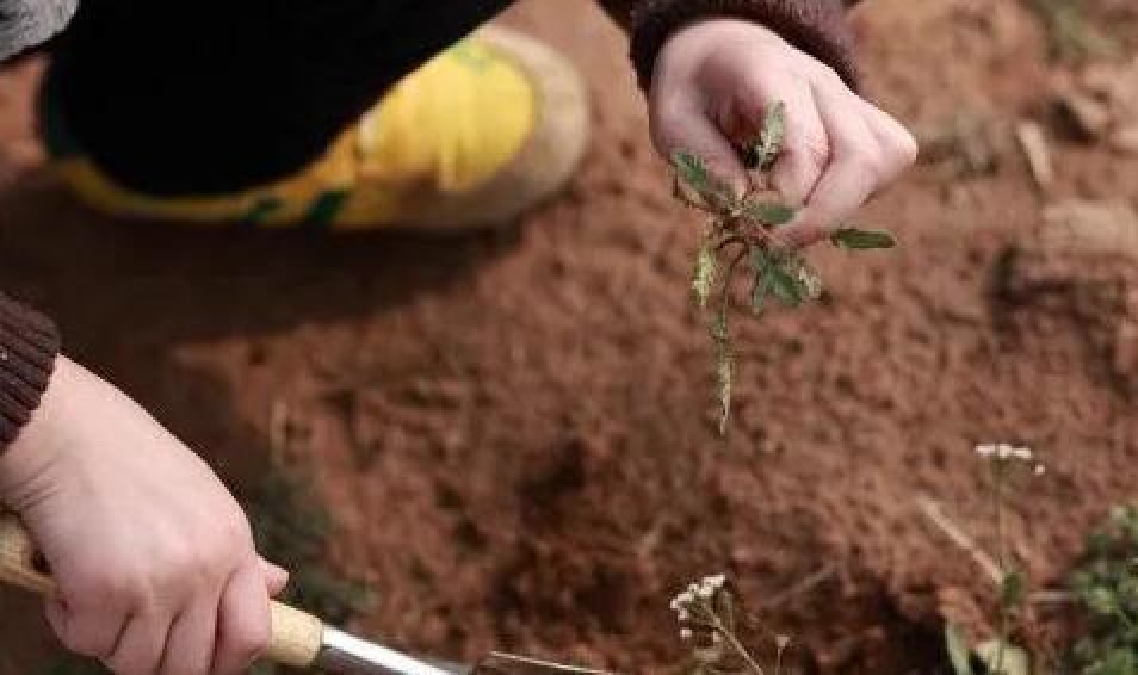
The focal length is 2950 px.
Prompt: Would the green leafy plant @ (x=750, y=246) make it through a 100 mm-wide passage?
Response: Yes

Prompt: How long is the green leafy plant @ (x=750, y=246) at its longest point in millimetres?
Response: About 120 mm

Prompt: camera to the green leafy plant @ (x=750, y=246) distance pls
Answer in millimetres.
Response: About 1074 mm

